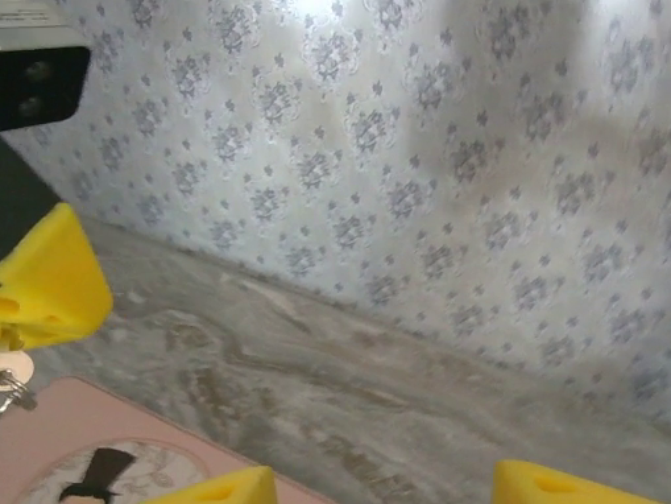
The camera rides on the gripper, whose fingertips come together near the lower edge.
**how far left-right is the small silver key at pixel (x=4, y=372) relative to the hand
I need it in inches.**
left 3.8in

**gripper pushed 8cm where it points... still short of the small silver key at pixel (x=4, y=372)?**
no

